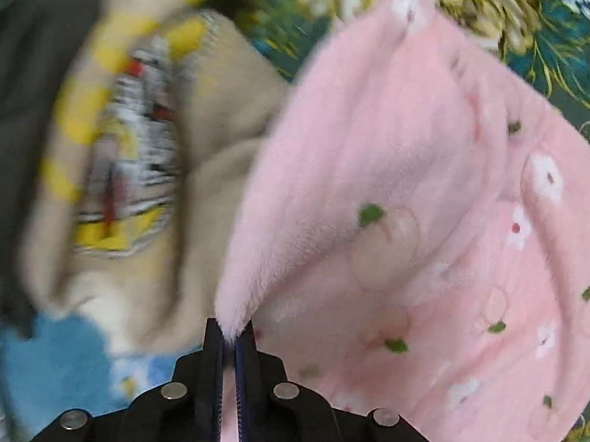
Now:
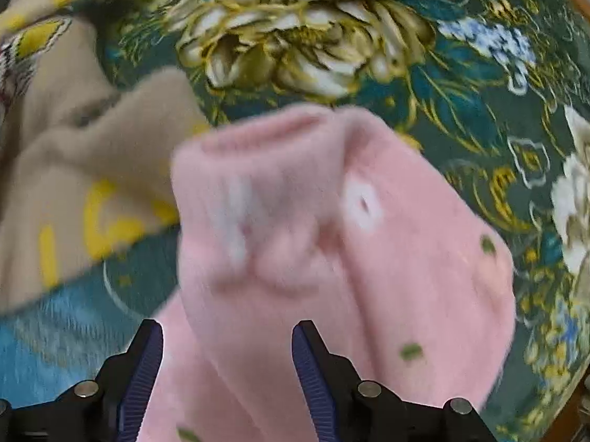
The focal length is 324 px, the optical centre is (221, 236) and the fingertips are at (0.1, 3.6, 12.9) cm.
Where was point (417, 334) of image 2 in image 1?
out of view
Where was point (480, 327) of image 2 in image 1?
out of view
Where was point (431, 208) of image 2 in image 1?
[588, 169]
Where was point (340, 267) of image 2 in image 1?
[535, 235]
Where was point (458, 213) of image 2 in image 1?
out of view
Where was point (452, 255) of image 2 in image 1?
out of view
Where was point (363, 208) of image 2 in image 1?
[550, 182]
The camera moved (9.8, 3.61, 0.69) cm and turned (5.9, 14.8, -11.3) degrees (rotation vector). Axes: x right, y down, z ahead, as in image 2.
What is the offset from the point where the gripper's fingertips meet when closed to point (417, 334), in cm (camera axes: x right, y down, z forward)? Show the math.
In image 1: out of view, so can't triangulate
Depth ≈ 16.5 cm
Right of the camera ≈ 12.0 cm
Down from the camera ≈ 6.0 cm
From the fingertips = (right, down, depth) − fingertips = (12.0, 6.0, 16.5) − (0.1, 3.6, 12.9) = (11.9, 2.4, 3.6) cm
If I closed now, would that point be between the fingertips? no
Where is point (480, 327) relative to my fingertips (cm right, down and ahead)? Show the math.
In image 1: out of view, so can't triangulate
Depth ≈ 15.6 cm
Right of the camera ≈ 17.1 cm
Down from the camera ≈ 6.0 cm
From the fingertips = (right, down, depth) − fingertips = (17.1, 6.0, 15.6) − (0.1, 3.6, 12.9) = (17.0, 2.4, 2.7) cm
If I closed now, would that point be between the fingertips? no
